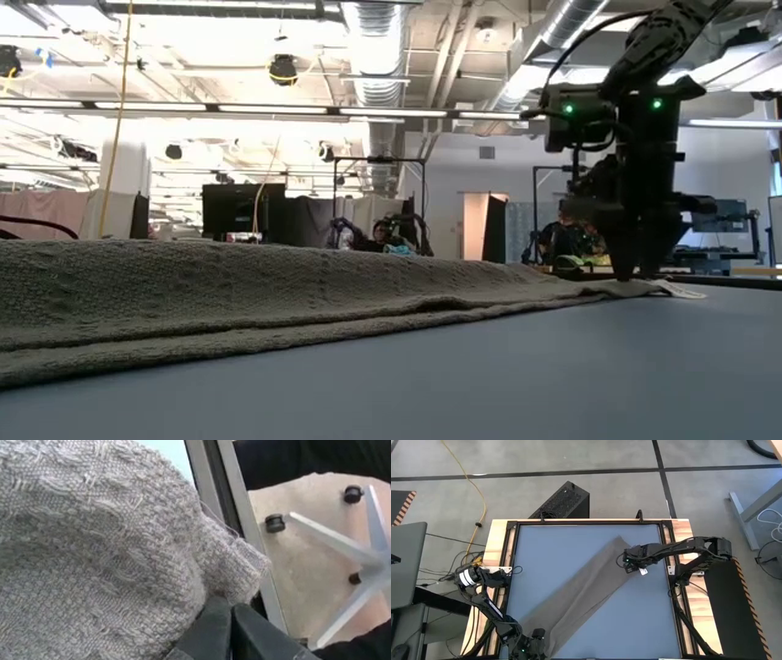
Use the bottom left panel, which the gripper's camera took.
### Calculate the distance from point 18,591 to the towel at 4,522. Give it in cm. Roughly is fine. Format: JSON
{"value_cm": 2}

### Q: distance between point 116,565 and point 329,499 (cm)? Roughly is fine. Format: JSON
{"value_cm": 124}

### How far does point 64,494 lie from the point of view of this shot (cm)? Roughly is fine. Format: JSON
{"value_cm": 9}

